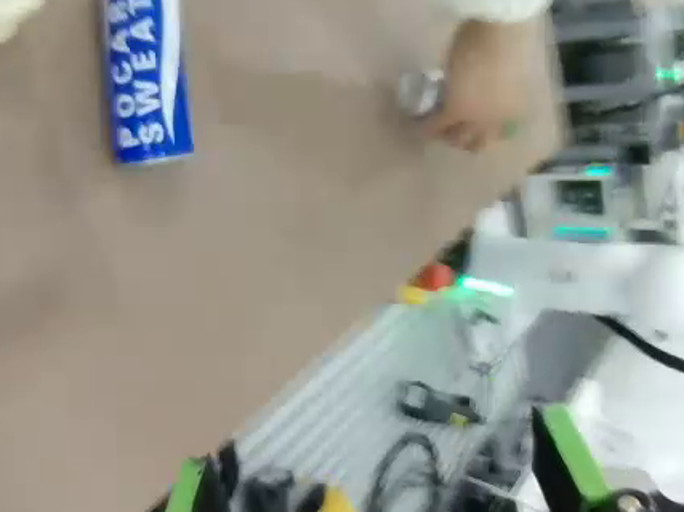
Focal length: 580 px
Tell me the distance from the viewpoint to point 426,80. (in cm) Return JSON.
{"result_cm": 60.6}
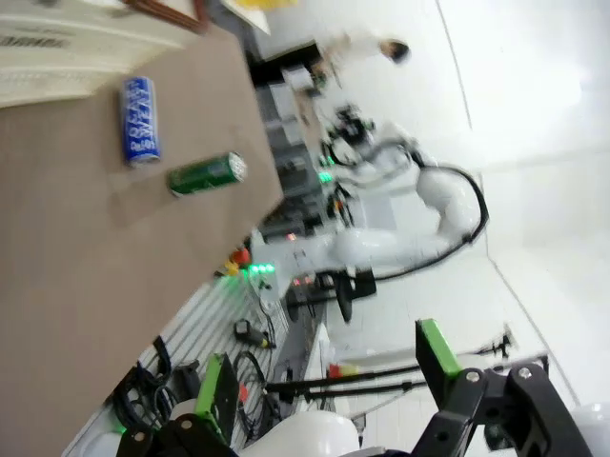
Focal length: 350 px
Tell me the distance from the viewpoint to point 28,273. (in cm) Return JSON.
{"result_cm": 26.8}
